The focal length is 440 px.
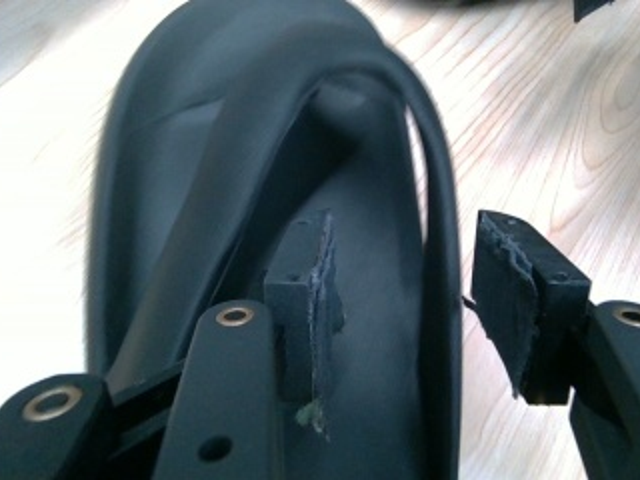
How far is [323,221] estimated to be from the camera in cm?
10.1

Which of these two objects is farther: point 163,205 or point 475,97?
point 475,97

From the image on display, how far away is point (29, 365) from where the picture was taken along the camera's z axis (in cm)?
14.4

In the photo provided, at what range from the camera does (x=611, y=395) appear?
0.190ft

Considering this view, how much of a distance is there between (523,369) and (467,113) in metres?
0.159

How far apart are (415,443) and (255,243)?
9.0 centimetres

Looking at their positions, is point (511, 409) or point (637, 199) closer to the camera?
point (511, 409)

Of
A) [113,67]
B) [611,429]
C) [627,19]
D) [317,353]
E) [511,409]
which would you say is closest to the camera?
[611,429]

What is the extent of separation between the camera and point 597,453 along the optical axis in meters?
0.061

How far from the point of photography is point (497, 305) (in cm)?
9.0

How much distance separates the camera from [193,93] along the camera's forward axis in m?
0.184

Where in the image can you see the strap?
(439, 201)

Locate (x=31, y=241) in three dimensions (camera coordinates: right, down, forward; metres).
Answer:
(-0.098, 0.000, 0.158)

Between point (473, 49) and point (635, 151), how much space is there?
0.334 ft

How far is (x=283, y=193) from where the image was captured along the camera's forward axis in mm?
169

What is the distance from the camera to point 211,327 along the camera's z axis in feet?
0.238

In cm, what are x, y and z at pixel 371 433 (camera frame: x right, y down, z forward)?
(1.7, 6.4, 14.3)

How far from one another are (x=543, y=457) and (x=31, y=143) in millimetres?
222
